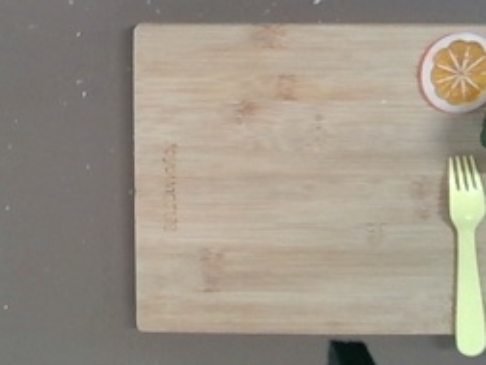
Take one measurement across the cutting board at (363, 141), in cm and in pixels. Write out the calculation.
Physical size ≈ 23.6 cm
Endpoints: (363, 26), (365, 333)
Apparent size = √((365 − 363)² + (333 − 26)²) = 307 px
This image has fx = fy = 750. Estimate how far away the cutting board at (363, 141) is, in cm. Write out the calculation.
Depth = focal length × physical size / apparent size = 750 × 23.6 / 307 = 57.7 cm
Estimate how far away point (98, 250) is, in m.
0.578
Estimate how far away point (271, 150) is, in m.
0.545
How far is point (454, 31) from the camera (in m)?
0.525
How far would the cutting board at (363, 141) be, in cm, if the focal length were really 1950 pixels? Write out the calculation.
Depth = focal length × physical size / apparent size = 1950 × 23.6 / 307 = 149.9 cm
